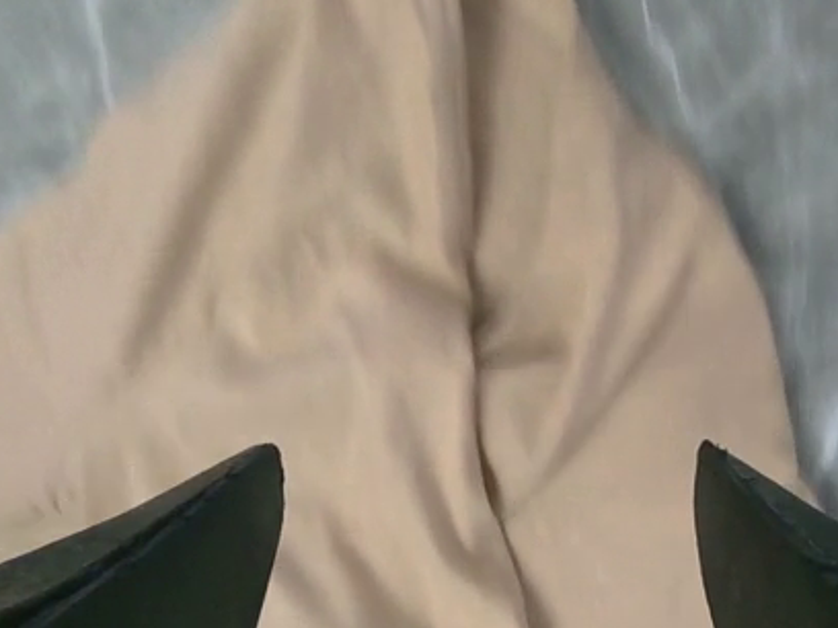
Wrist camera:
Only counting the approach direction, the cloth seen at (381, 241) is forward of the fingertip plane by 14.3 centimeters.
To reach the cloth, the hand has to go left.
